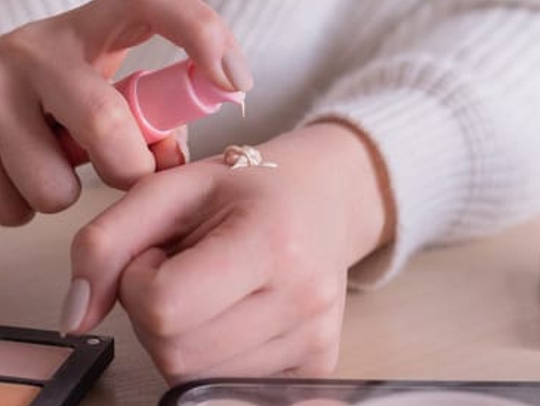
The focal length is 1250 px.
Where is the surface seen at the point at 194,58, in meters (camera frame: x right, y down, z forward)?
(-0.03, -0.05, 0.42)

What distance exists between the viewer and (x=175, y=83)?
430 millimetres

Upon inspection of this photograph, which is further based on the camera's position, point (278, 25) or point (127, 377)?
point (278, 25)

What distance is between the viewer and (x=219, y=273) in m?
0.40

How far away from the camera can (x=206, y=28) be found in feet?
1.36

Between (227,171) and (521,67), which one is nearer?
(227,171)

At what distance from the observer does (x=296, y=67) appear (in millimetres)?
677

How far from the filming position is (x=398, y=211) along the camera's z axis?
1.76ft

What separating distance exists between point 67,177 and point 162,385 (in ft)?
0.29

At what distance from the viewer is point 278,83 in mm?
663

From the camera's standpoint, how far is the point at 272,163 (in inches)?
18.7

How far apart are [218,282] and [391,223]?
157 millimetres

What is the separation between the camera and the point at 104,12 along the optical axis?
1.44 feet

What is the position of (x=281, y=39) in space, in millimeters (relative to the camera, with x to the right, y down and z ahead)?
(6, -86, 660)

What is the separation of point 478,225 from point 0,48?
240mm

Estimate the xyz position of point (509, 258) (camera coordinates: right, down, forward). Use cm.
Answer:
(11, 3, 57)

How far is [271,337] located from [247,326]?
1 centimetres

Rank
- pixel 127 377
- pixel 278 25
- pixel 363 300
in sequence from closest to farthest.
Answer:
pixel 127 377 → pixel 363 300 → pixel 278 25

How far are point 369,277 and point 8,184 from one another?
15 centimetres

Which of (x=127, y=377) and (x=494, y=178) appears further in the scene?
(x=494, y=178)

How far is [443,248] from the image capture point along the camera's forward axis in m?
0.58

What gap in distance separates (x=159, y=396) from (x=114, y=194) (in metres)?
0.07

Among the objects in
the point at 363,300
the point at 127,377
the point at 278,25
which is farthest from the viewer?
the point at 278,25
